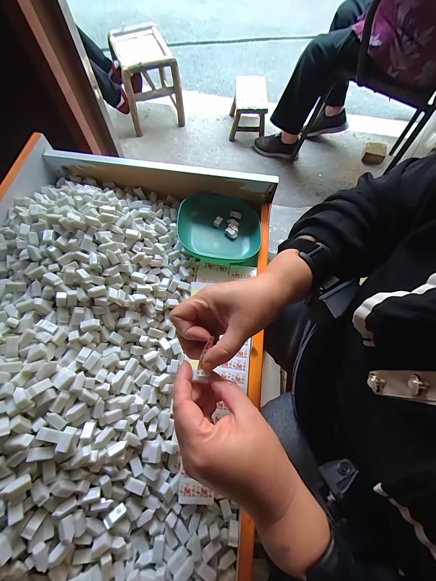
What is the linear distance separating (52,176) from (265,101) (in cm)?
121.9

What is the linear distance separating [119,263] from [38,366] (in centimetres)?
14.9

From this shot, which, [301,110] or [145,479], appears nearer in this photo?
[145,479]

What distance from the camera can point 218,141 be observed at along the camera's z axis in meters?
1.366

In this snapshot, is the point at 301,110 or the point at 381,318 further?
the point at 301,110

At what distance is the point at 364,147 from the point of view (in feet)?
4.753

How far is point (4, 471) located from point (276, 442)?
0.818ft

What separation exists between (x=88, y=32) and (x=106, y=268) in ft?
6.736

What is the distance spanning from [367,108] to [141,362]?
2089 millimetres

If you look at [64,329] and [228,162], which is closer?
[64,329]

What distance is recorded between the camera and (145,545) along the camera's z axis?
26.6cm

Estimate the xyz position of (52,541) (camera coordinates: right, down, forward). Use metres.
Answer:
(-0.161, 0.245, 0.234)

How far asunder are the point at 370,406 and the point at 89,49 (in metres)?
1.629

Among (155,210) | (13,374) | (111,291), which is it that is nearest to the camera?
(13,374)

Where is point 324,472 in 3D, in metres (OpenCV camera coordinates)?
(0.093, 0.159, 0.210)

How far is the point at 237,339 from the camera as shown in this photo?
0.216 m

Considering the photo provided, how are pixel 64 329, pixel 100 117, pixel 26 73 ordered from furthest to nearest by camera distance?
pixel 100 117, pixel 26 73, pixel 64 329

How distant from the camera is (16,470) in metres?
0.228

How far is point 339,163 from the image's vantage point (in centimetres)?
137.9

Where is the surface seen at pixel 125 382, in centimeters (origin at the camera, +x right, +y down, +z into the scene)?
(-11.5, 11.4, 29.8)

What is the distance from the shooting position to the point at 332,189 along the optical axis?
1.274 m

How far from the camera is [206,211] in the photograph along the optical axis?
0.424 metres

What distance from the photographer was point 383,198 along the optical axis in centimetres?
26.4
